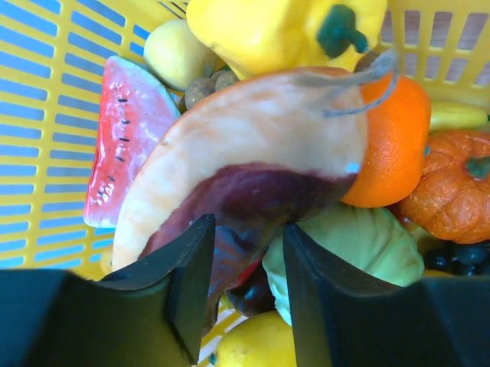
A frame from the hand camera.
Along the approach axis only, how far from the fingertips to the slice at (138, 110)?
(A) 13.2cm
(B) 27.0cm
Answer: (A)
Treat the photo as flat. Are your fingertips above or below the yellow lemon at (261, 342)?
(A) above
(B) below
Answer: (A)
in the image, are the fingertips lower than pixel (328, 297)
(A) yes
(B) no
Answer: (B)
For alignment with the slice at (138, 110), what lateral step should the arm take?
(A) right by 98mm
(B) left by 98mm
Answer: (B)
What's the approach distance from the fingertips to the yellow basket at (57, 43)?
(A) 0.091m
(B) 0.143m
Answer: (B)
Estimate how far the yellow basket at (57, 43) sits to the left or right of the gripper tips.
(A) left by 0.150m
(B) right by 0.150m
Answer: (A)
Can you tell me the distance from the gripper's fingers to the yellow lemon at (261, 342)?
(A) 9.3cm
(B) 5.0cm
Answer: (A)
